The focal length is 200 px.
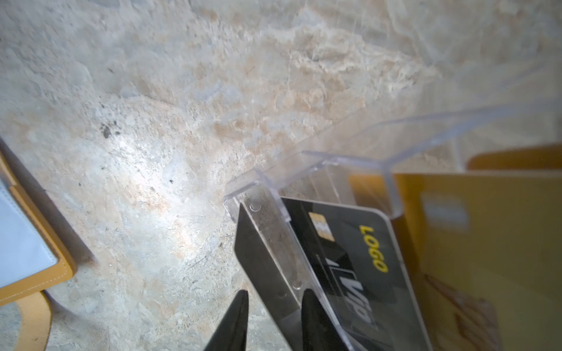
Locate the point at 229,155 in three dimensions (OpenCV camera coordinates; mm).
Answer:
(-26, -17, 119)

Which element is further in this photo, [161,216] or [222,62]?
[161,216]

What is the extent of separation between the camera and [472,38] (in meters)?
0.107

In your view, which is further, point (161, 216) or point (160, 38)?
point (161, 216)

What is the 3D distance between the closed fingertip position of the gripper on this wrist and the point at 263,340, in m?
0.088

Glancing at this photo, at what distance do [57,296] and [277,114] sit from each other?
193 mm

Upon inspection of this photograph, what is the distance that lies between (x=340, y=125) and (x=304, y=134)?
0.021 m

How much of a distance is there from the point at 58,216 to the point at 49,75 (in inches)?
3.06

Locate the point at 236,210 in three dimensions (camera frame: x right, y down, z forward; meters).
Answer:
(-0.023, 0.015, 0.126)

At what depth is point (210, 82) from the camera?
10.8 cm

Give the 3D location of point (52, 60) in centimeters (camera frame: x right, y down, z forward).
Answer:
(-11.5, -6.1, 10.3)

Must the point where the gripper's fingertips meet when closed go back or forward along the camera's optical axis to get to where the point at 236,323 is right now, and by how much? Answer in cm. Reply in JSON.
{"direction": "back", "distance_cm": 2.5}

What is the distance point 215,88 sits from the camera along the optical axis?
0.358 feet

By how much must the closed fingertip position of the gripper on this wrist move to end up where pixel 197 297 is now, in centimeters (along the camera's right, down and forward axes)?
(-5.5, 2.5, 4.8)

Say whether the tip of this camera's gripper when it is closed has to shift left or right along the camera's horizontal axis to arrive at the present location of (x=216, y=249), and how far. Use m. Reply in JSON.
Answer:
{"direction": "left", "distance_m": 0.039}

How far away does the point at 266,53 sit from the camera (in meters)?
0.106

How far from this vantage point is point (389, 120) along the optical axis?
0.115 metres

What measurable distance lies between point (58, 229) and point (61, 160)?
0.143 ft

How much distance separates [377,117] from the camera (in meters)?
0.115

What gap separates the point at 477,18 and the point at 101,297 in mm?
283

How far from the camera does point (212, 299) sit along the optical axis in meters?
0.144

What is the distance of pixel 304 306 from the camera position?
8.2 cm

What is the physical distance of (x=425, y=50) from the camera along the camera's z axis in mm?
108

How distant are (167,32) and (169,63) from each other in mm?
14
